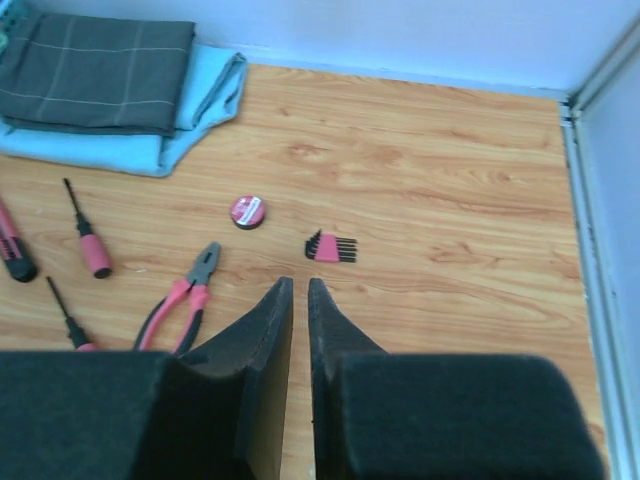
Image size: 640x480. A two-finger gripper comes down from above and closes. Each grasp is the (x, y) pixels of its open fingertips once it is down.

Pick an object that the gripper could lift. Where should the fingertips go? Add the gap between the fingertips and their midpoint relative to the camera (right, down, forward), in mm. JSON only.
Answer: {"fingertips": [[77, 250], [109, 234]], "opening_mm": 40, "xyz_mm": [-271, 6, 468]}

